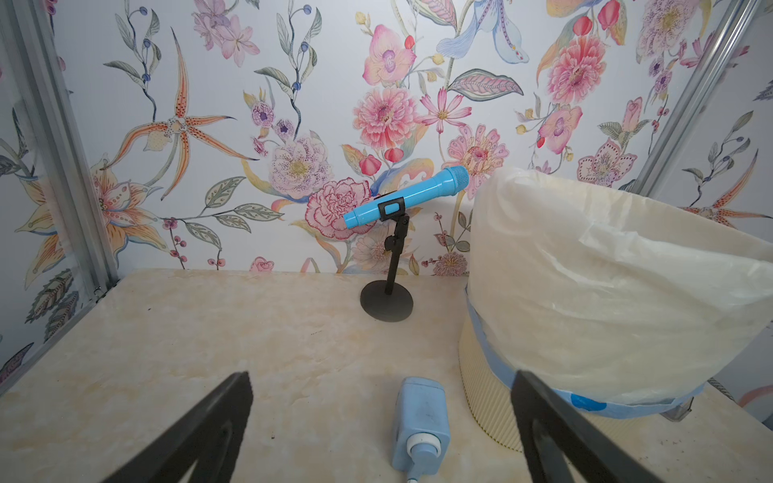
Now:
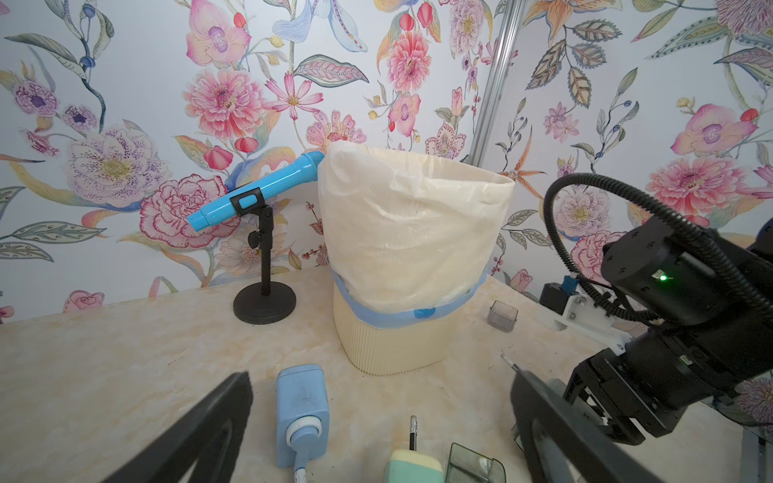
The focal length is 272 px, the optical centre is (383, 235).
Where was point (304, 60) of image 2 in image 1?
[461, 75]
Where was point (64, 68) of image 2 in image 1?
[282, 91]
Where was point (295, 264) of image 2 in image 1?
[413, 269]
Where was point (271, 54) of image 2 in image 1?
[431, 71]
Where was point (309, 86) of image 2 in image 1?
[460, 101]
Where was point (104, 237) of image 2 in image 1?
[282, 220]
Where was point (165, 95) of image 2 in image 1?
[341, 111]
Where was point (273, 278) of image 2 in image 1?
[396, 280]
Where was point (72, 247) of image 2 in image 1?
[262, 224]
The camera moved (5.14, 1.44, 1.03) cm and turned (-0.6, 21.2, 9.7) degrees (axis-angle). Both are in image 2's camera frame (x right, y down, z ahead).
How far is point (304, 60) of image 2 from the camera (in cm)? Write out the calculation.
Match in image 1: (461, 75)
Lens distortion: small, but non-square pixels can throw off triangulation
Depth ~ 50.8 cm
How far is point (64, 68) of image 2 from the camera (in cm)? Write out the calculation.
Match in image 1: (282, 91)
Lens distortion: small, but non-square pixels can throw off triangulation
Depth ~ 35.2 cm
